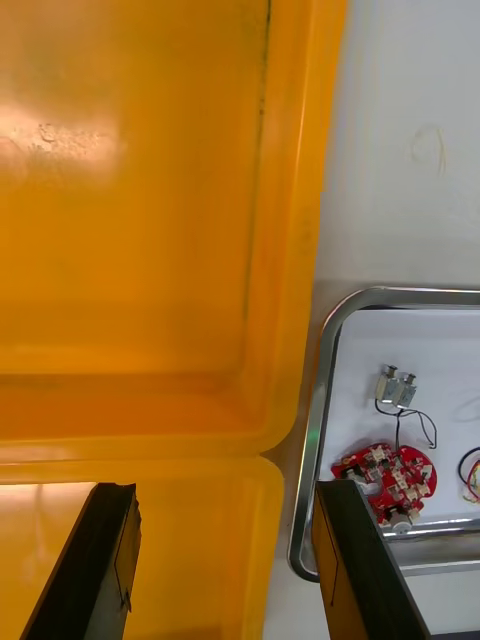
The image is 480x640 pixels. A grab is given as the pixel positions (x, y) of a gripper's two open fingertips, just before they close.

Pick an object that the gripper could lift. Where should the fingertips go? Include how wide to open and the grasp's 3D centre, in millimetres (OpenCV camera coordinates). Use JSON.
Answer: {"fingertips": [[385, 385], [419, 391]], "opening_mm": 32, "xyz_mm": [136, 62, 308]}

